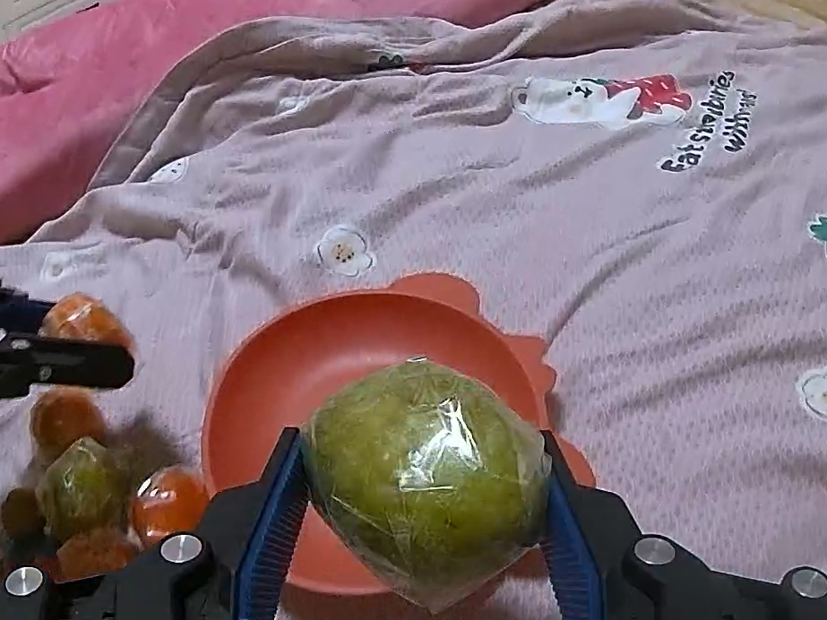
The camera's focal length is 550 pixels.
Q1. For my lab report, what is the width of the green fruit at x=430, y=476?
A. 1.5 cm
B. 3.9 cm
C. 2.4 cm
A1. B.

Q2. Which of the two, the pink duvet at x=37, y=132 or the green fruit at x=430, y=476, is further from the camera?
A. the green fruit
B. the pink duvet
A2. B.

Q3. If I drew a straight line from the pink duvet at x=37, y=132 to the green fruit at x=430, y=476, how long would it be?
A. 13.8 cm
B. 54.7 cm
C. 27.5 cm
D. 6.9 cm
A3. B.

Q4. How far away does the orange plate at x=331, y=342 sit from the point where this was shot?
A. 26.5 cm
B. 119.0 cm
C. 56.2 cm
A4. A.

